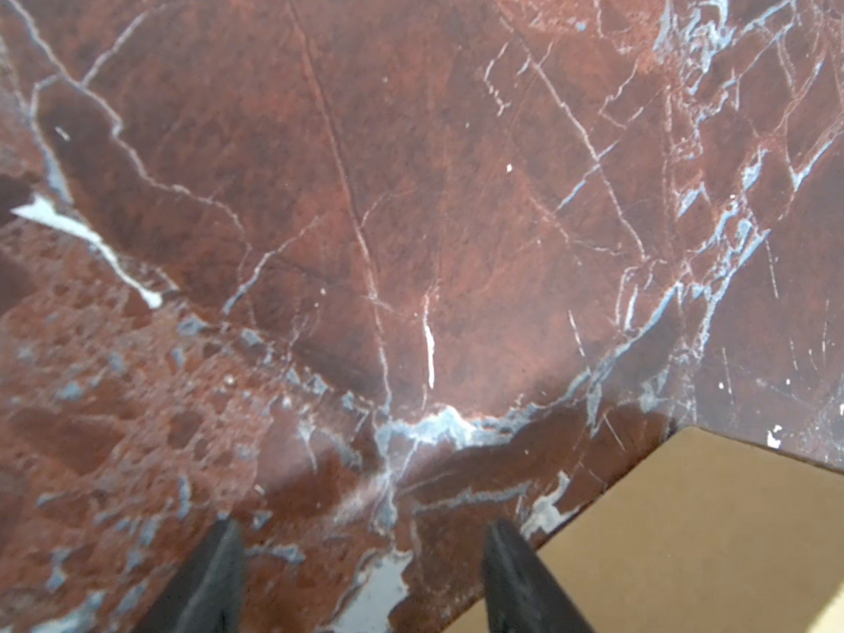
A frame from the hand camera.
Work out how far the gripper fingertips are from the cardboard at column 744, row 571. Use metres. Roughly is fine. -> Straight-line range from the fingertips to the cardboard: 0.08 meters.
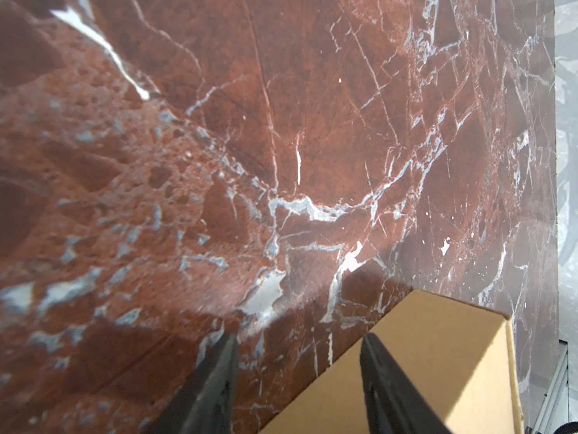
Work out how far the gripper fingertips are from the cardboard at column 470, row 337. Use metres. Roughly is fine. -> Straight-line range from the fingertips to the cardboard: 0.09 meters.
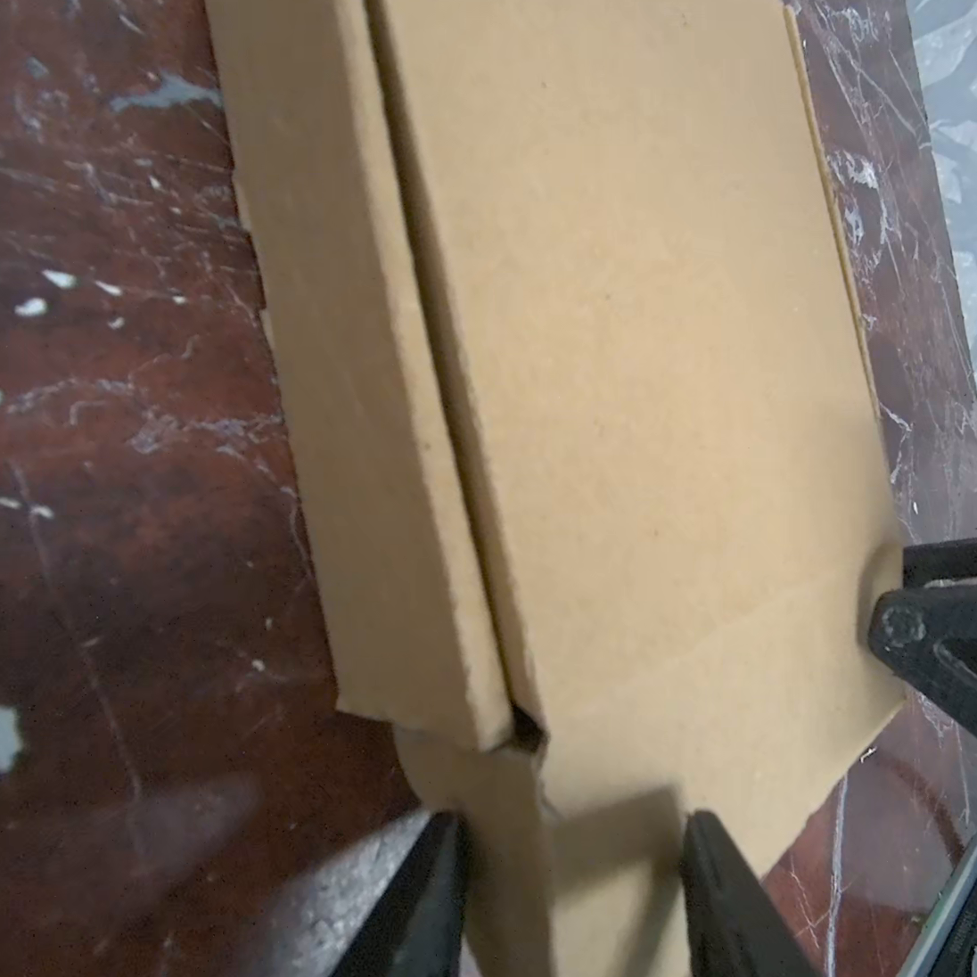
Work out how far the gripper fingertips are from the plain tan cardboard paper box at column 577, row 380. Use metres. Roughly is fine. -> Straight-line range from the fingertips to the plain tan cardboard paper box: 0.07 meters.
